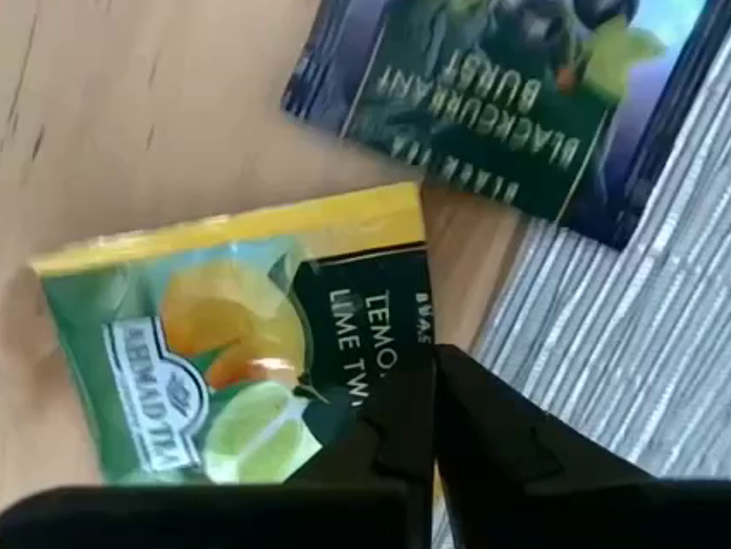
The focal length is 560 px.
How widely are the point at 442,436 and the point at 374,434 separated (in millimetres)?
21

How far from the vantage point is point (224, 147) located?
0.11 m

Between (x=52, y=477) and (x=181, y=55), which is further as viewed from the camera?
(x=52, y=477)

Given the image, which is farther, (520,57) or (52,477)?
(52,477)

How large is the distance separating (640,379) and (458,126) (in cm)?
6.2

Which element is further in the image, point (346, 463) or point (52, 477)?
point (52, 477)

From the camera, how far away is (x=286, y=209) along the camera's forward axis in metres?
0.10

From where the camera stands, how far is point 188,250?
10.7cm

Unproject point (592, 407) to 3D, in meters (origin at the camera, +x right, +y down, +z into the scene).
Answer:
(0.046, 0.027, 0.112)

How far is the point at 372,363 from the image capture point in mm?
107

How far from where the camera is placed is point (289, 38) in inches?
3.99

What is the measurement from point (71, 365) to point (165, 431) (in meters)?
0.02

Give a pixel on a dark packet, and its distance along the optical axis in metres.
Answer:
(516, 78), 0.095 metres

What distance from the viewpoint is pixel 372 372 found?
0.354 ft

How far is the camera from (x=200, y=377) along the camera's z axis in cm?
11.2

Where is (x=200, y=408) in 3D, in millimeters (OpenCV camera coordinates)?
(-33, 27, 113)

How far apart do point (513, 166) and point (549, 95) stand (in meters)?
0.01

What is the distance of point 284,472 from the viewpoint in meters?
0.12
